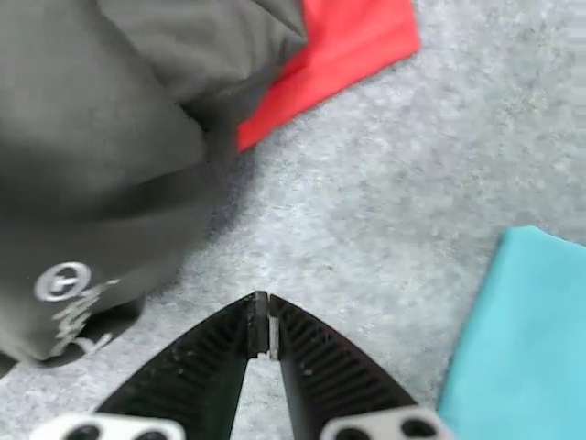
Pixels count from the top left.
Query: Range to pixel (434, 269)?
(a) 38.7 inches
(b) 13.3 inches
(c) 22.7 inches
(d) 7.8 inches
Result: (d)
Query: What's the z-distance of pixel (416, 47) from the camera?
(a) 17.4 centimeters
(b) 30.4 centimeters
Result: (a)
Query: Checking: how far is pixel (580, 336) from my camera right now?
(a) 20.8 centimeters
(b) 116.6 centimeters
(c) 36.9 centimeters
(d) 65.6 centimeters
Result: (a)
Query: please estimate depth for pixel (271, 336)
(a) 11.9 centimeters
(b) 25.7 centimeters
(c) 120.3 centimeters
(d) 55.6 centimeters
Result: (a)
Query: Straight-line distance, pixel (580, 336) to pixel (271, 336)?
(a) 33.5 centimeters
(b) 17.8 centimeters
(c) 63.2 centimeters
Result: (b)
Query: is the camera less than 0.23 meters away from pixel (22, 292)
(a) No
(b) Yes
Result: (b)
